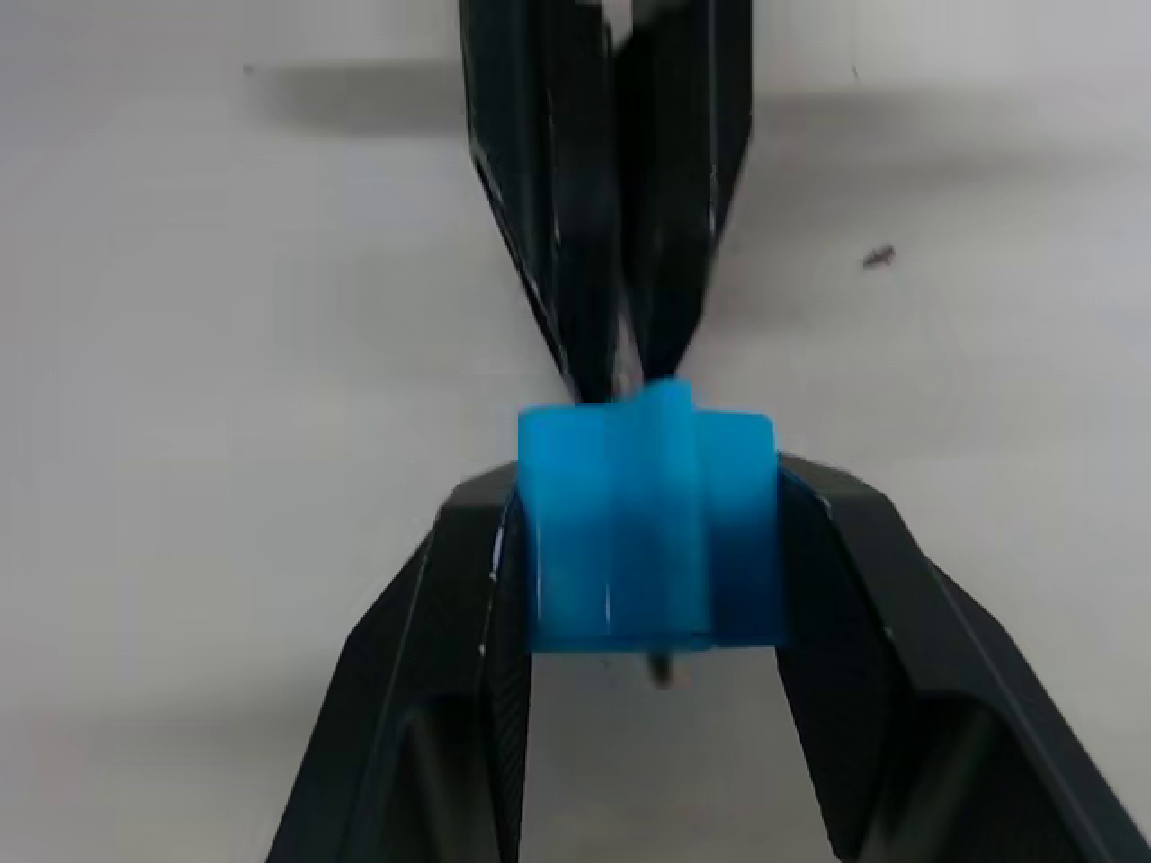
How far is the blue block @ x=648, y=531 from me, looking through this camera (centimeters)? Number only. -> 7.7
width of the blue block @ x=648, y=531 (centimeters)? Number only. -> 2.9
